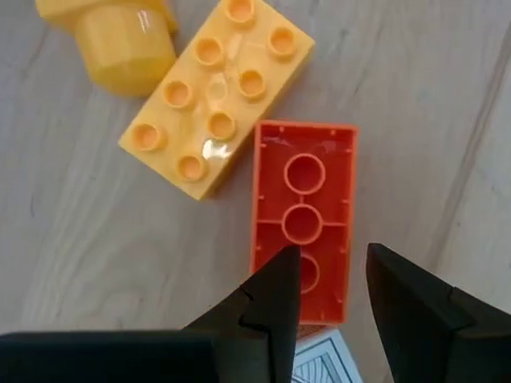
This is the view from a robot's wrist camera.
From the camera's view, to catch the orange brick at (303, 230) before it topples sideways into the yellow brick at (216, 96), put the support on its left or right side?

left

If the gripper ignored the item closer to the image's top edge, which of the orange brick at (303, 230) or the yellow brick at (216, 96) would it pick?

the orange brick

